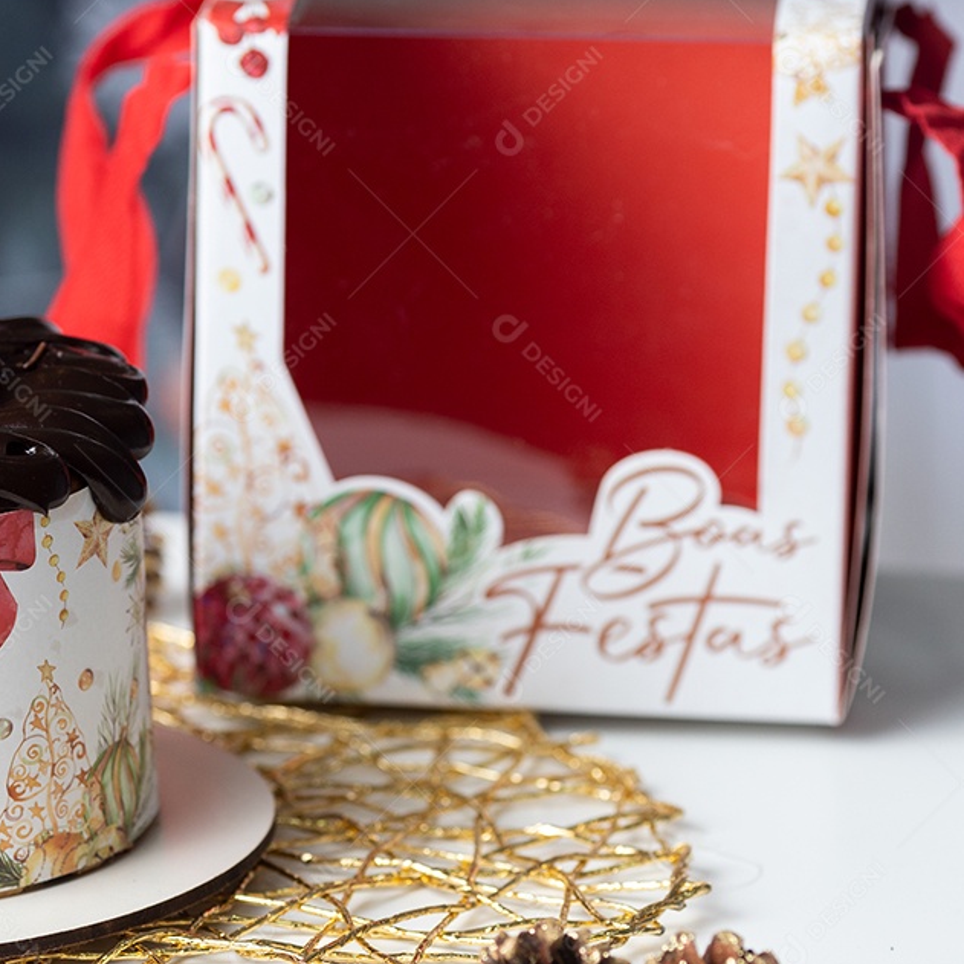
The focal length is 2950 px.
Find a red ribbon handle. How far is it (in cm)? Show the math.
Pixel: (118, 171)
Endpoints: (89, 336), (152, 3)
Apparent size = √((152 − 89)² + (336 − 3)²) = 339 px
Physical size ≈ 8.1 cm
Depth = focal length × physical size ÷ apparent size = 2950 × 8.1 ÷ 339 = 70.5 cm
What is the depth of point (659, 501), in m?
0.663
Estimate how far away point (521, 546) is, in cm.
67.2
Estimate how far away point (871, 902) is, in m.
0.587
